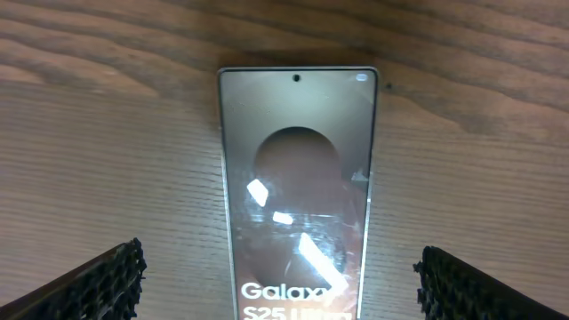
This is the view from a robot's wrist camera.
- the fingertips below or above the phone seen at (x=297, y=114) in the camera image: below
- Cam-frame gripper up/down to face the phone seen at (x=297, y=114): up
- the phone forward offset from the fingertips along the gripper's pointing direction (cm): 6.6
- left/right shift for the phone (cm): 0.6 to the right
